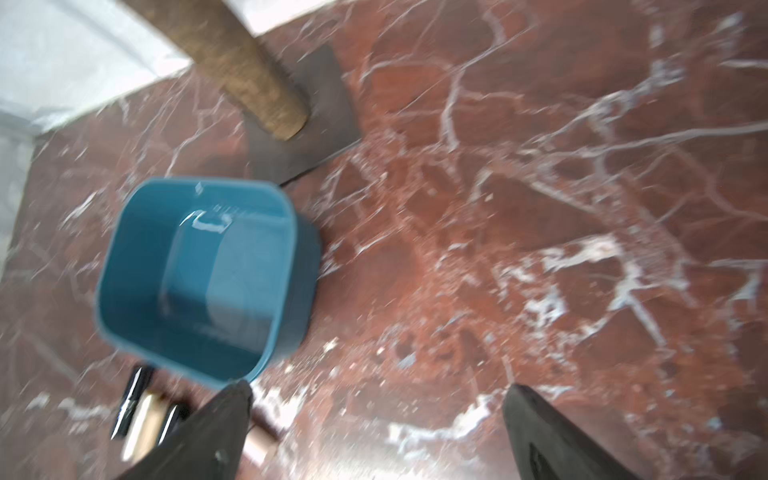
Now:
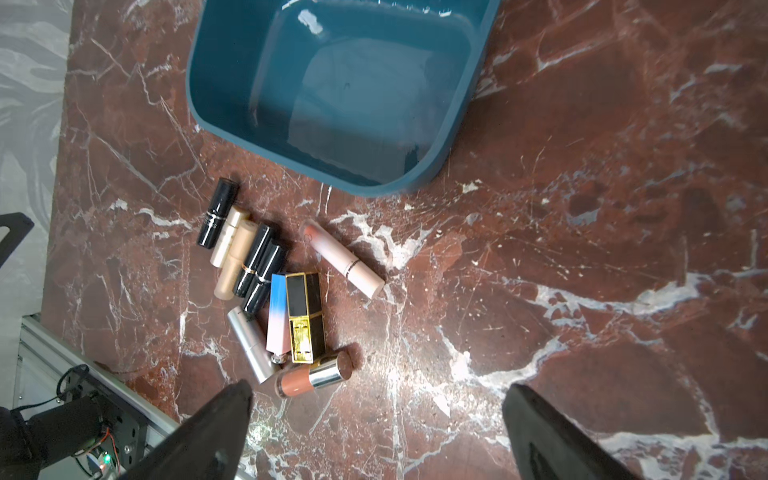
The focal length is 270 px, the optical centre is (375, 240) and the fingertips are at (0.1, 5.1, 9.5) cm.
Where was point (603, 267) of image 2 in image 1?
[427, 399]
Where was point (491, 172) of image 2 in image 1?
[342, 331]
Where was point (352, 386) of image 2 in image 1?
out of view
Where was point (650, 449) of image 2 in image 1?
out of view
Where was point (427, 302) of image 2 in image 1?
[313, 456]
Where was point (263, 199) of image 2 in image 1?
[174, 376]
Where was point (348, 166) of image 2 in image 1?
[240, 341]
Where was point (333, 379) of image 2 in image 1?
out of view
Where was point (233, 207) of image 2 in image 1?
[146, 389]
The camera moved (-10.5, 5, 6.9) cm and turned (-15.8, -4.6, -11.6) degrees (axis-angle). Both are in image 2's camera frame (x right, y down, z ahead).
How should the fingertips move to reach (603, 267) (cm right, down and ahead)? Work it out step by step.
In image 1: (427, 399)
Lens distortion: small
Without the rotation = (427, 399) rotated by (15.8, 4.6, 11.6) degrees = (420, 321)
Shift in x = 420 − 603 = -183 px
Pixels from centre = 420 − 375 = 45 px
Depth = (focal length × move right − pixels from centre × move ahead) / shift = (270 × (-10.5) − 45 × 6.9) / (-183) = (-2835 − 310.5) / (-183) = -3145.5 / (-183) = 17.2 cm
Right of the camera = (x − centre x) × depth / focal length = (603 − 375) × 17.2 / 270 = 14.5 cm
Down from the camera = (y − centre y) × depth / focal length = (267 − 240) × 17.2 / 270 = 1.7 cm
Offset = (right, down, depth) − fingertips = (14.5, 1.7, 17.2) − (0.1, 5.1, 9.5) = (14.4, -3.4, 7.7) cm
Between the fingers? no
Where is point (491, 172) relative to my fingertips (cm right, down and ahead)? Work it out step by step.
In image 1: (342, 331)
Lens distortion: small
Without the rotation = (342, 331) rotated by (15.8, 4.6, 11.6) degrees = (356, 248)
Shift in x = 356 − 491 = -135 px
Pixels from centre = 356 − 375 = -19 px
Depth = (focal length × move right − pixels from centre × move ahead) / shift = (270 × (-10.5) − (-19) × 6.9) / (-135) = (-2835 − (-131.1)) / (-135) = -2703.9 / (-135) = 20.0 cm
Right of the camera ≈ 8.6 cm
Down from the camera ≈ -4.8 cm
Offset = (right, down, depth) − fingertips = (8.6, -4.8, 20.0) − (0.1, 5.1, 9.5) = (8.5, -9.9, 10.5) cm
Between the fingers? no
